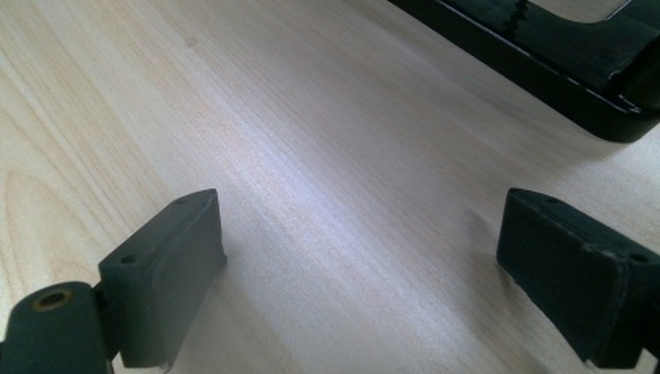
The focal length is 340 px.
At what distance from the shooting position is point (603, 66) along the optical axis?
0.12 meters

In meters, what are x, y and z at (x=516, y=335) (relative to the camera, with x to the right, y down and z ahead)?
(0.050, 0.040, 0.091)

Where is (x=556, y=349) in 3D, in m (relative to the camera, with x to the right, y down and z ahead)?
(0.060, 0.043, 0.089)

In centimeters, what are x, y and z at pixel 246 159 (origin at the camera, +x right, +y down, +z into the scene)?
(-2.9, -0.9, 12.0)

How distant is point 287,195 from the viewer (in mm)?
113

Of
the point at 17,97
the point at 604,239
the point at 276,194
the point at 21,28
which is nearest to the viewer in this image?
the point at 604,239

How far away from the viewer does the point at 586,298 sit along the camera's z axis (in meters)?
0.06

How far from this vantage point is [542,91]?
0.12 m

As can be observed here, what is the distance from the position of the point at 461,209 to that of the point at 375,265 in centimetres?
3.4

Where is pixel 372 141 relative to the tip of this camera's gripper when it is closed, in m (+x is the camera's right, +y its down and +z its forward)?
(0.007, -0.023, 0.009)

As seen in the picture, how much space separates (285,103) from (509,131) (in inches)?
3.28

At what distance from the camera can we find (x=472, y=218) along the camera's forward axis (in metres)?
0.11

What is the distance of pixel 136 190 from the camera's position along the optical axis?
11.5cm

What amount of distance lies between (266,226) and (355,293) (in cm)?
3.4

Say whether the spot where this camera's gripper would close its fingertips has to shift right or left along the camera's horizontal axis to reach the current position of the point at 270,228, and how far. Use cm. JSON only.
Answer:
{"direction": "left", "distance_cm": 2.8}

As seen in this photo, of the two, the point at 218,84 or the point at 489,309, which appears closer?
the point at 489,309

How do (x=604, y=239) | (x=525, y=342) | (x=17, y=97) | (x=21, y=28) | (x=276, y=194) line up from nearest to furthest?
1. (x=604, y=239)
2. (x=525, y=342)
3. (x=276, y=194)
4. (x=17, y=97)
5. (x=21, y=28)

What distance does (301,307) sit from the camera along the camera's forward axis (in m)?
0.10

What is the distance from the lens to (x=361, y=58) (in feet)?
0.46

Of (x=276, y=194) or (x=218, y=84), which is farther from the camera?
(x=218, y=84)

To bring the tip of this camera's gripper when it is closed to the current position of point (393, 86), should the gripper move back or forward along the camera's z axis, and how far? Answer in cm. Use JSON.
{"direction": "forward", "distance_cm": 2.1}

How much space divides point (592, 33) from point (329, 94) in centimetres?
10.1

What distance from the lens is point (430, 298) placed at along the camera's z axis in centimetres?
9.6

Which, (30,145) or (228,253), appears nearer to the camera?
(228,253)

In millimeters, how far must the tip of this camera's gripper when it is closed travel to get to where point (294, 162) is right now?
26

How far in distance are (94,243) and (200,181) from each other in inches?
1.47

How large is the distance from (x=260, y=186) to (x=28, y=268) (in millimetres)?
74
